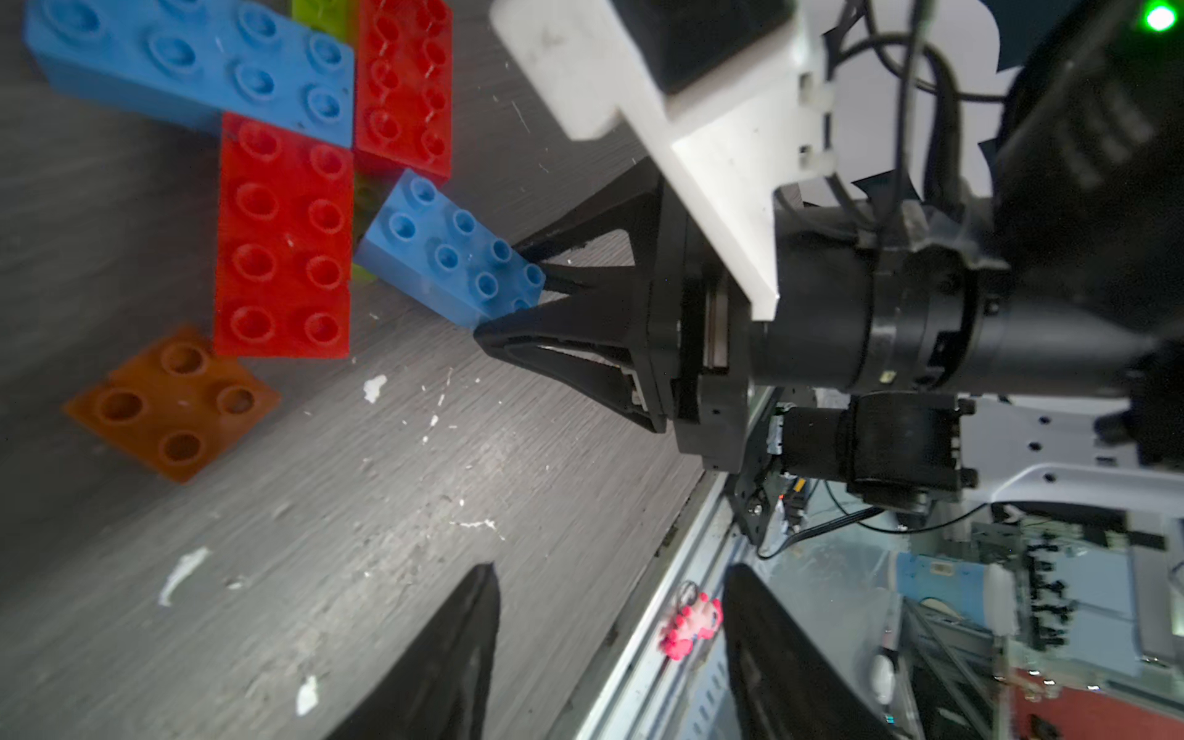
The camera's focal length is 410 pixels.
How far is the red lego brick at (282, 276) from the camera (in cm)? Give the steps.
Physical size ≈ 6.0 cm
Edges: (280, 356), (288, 131)
Size in the image = √((288 − 280)² + (356 − 131)²) = 225 px
Distance = focal length × physical size / size in the image = 410 × 6.0 / 225 = 10.9 cm
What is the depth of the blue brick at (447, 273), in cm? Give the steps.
Physical size ≈ 3.4 cm
Edges: (427, 306), (479, 224)
Size in the image = √((479 − 427)² + (306 − 224)²) = 97 px
Distance = focal length × physical size / size in the image = 410 × 3.4 / 97 = 14.4 cm
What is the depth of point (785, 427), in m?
0.39
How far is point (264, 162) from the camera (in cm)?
11.2
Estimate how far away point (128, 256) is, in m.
0.12
